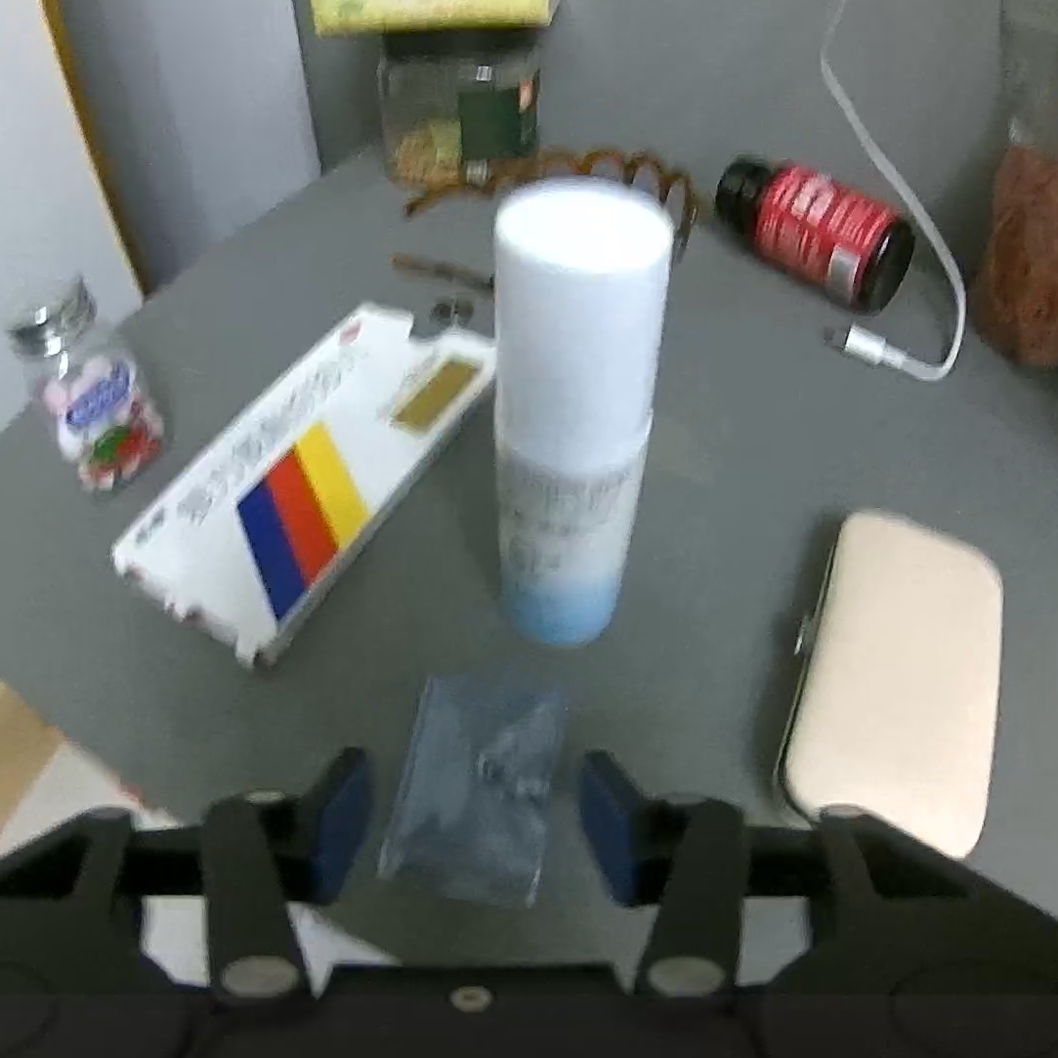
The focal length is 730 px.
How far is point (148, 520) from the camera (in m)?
0.232
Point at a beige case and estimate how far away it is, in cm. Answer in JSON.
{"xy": [897, 669], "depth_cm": 17.8}
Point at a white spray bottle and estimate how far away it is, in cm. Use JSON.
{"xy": [576, 413], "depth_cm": 13.3}
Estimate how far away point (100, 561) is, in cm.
23.6
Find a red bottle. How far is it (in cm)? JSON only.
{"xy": [813, 230], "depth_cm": 27.4}
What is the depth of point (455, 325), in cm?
28.8
